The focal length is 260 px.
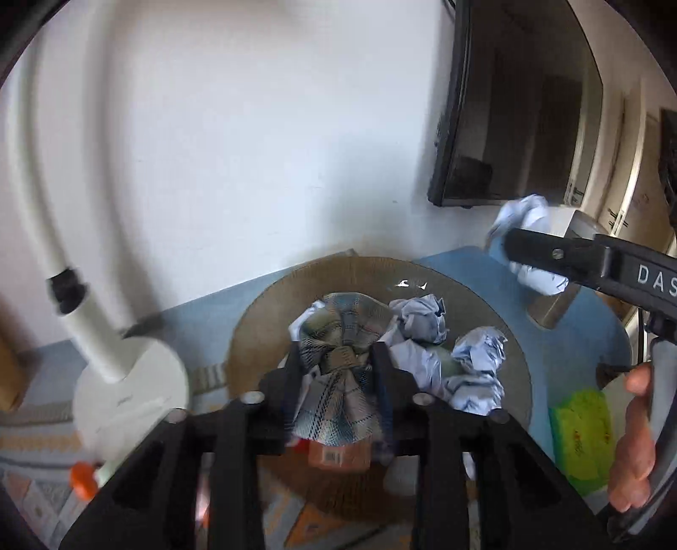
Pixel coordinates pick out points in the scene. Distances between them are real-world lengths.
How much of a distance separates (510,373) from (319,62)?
0.344 m

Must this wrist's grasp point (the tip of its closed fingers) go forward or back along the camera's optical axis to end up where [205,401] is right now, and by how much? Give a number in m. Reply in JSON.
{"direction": "forward", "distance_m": 0.077}

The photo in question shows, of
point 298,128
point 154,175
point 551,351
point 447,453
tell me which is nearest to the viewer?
point 447,453

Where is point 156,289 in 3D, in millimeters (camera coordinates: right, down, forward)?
(-203, 8, 242)

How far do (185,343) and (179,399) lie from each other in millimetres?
78

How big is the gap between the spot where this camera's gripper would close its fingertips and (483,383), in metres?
0.146

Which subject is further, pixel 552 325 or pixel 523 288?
pixel 523 288

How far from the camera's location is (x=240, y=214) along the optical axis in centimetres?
24.9

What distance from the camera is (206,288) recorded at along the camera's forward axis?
27.8 centimetres

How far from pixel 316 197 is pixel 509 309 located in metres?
0.340

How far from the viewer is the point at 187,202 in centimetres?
21.1

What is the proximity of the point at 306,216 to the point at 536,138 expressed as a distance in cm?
34.0

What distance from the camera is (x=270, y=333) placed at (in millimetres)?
221

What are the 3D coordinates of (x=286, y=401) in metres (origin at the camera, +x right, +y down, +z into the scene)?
(-0.016, 0.039, 0.078)

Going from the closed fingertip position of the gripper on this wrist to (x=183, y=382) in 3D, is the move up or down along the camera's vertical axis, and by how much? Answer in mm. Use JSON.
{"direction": "down", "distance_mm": 61}

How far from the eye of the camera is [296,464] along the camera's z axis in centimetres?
17.3

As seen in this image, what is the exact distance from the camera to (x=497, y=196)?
0.272m

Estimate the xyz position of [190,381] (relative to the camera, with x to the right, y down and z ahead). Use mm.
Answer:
(-148, 101, 220)

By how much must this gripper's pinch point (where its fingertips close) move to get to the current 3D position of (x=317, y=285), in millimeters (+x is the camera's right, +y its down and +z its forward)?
(-19, -31, 135)

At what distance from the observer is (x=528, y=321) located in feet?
1.086

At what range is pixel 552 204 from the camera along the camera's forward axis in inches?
14.94

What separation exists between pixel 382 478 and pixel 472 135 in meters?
0.315

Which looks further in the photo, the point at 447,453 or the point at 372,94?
the point at 372,94

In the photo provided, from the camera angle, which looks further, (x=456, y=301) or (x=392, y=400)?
(x=456, y=301)

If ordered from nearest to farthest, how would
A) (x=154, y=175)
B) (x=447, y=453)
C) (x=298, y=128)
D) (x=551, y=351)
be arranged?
(x=447, y=453) → (x=154, y=175) → (x=298, y=128) → (x=551, y=351)

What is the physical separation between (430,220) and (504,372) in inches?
10.66

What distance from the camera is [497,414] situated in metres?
0.062
